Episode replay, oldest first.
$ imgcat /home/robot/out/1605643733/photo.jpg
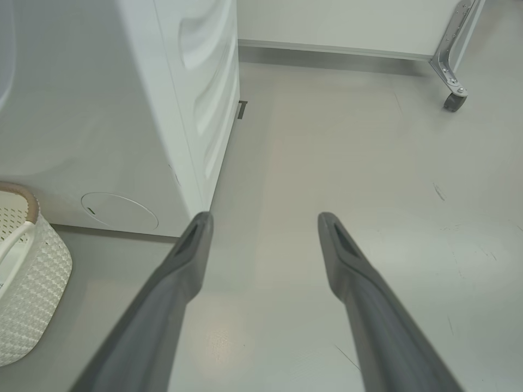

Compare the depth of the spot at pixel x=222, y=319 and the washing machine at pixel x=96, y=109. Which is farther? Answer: The spot at pixel x=222, y=319
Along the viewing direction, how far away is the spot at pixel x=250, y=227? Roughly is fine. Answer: 47 cm
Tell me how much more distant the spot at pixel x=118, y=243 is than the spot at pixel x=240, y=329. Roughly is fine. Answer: 8 cm
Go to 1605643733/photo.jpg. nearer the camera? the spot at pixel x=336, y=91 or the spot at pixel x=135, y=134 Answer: The spot at pixel x=135, y=134
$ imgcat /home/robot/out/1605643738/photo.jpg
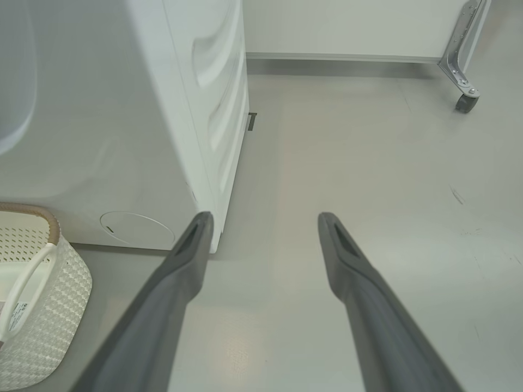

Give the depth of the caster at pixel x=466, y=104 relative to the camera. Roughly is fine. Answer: 73 cm
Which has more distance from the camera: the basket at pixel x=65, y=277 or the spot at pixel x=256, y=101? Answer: The spot at pixel x=256, y=101
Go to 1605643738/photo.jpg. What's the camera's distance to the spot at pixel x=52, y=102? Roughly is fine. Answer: 22 cm
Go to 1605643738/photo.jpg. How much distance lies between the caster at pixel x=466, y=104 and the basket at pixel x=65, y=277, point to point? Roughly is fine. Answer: 98 cm
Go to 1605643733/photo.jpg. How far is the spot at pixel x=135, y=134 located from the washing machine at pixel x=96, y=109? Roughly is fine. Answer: 4 cm
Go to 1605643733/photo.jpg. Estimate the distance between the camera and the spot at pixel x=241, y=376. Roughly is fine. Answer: 33 cm
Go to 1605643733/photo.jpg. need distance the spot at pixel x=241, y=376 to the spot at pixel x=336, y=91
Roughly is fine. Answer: 74 cm
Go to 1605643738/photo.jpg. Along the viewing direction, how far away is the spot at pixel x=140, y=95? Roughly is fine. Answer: 21 cm
